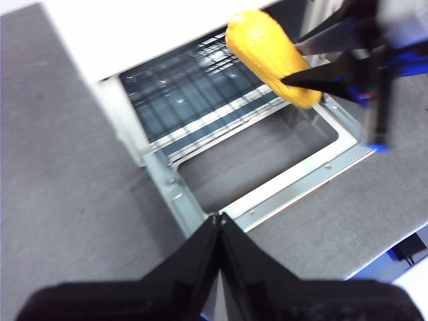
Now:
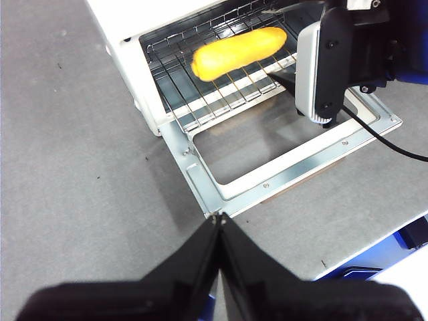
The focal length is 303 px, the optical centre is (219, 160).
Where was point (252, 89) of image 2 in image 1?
[234, 116]
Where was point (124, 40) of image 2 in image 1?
[102, 80]
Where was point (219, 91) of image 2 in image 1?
[202, 119]
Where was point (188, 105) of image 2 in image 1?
[171, 134]
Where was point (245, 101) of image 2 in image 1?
[227, 129]
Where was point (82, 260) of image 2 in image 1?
hidden
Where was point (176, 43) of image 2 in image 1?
[156, 74]
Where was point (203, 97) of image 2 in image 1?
[186, 126]
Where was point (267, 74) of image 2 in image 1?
[248, 101]
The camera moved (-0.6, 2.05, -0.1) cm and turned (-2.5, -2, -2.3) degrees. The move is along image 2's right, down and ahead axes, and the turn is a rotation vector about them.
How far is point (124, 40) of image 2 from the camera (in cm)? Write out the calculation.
Same point in image 1: (102, 80)
Lens distortion: small
Corrected for the turn = (102, 80) rotated by (2.5, 2, 2.3) degrees = (116, 62)
Disparity in y = 62 - 40 = 22 px
Pixels from centre = 62 - 160 = -98 px
Depth = (focal length * move down - pixels from centre * move ahead) / disparity = (303 * 2.05 - (-98) * (-0.1)) / 22 = (621.15 - 9.8) / 22 = 611.35 / 22 = 27.8 cm
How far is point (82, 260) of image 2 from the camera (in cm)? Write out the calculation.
Same point in image 1: hidden, so can't triangulate
Depth by eye ≈ 39.2 cm
